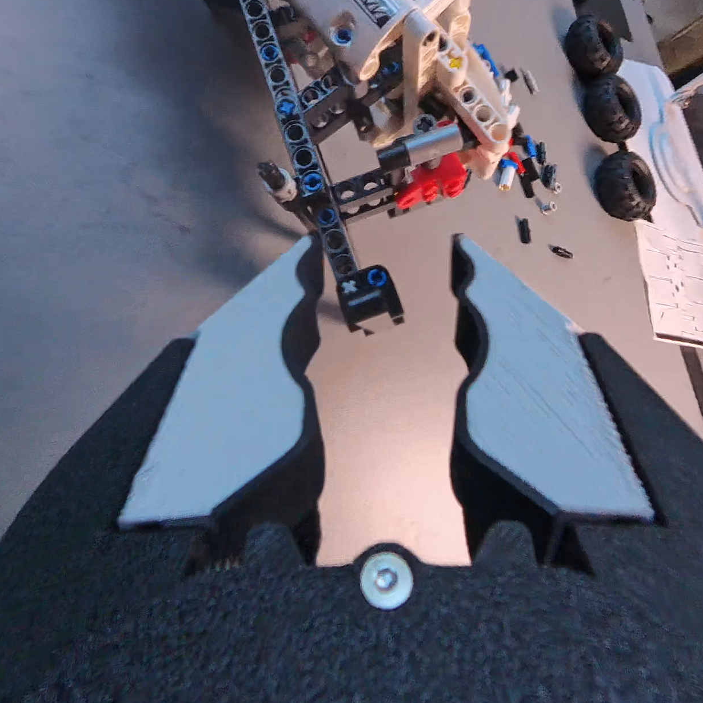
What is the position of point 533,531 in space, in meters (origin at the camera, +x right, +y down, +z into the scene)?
(0.026, 0.025, 0.067)

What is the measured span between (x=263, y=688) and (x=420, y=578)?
1.8 centimetres

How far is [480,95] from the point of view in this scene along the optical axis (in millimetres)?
130

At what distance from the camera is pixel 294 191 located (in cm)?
13.7

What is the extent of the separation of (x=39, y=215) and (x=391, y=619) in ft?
0.521

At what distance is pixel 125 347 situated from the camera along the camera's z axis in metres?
0.161

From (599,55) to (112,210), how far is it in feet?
1.244

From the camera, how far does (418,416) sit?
0.718 ft

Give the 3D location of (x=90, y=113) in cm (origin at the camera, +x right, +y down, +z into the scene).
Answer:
(-9.1, -8.5, 16.0)

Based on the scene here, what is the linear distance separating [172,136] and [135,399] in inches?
5.18

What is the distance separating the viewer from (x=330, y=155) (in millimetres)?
209

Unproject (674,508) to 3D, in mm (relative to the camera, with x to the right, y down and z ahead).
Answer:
(45, 21, 63)

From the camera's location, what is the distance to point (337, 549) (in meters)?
0.191

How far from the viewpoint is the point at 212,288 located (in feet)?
0.578

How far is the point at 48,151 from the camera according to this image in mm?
153

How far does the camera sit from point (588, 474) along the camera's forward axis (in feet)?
0.223
